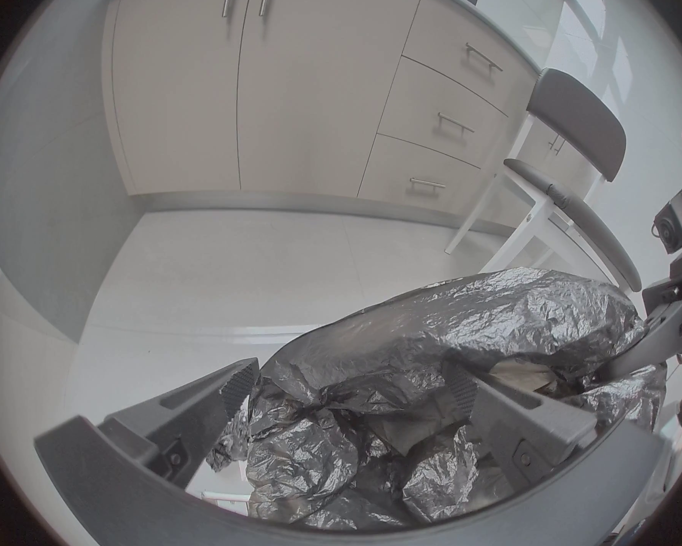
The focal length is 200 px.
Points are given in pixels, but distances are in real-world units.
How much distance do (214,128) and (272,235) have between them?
0.35 metres

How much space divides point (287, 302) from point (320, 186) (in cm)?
36.9

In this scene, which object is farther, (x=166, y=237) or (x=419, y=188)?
(x=419, y=188)

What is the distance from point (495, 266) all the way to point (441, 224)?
621mm

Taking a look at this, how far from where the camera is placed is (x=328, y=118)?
1.396 feet

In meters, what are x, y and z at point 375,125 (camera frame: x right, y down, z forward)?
(0.094, -0.405, 0.456)

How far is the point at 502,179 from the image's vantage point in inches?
18.45

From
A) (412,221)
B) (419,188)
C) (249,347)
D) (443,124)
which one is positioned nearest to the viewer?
(249,347)

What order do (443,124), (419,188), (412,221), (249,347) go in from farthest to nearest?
(412,221) → (419,188) → (443,124) → (249,347)

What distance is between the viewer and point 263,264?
1.733 feet

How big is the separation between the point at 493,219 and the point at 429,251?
19.55 inches

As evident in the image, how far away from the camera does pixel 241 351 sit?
37.6 cm

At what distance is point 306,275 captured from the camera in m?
0.54

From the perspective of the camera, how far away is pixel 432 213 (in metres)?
0.81

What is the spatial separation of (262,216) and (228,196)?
137 millimetres

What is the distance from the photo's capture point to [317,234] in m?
0.65

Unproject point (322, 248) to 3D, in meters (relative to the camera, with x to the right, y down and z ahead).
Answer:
(-0.057, -0.078, 0.617)

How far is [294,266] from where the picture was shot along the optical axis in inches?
21.55

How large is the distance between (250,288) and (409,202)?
24.22 inches

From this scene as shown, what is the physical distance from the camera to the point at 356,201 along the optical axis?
0.72 meters

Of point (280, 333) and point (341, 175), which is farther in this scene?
point (341, 175)

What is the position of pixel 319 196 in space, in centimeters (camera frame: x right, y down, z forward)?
(-7.6, -26.9, 66.9)

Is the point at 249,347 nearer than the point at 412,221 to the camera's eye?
Yes
